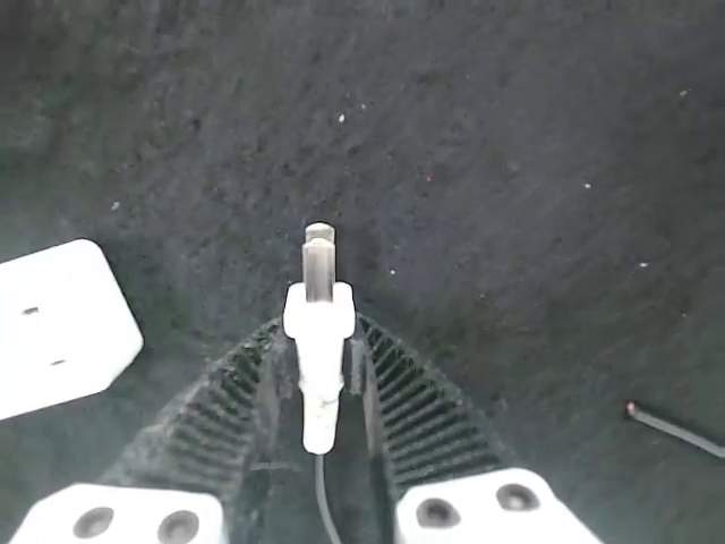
Quick one: depth of the point at (644, 280)? ~12.4cm
How much distance separates the camera from the white two-prong plug at (320, 307)? ~11.0cm
Does the camera see the point at (564, 442) at a greater distance than the point at (216, 22)? Return a boolean. True
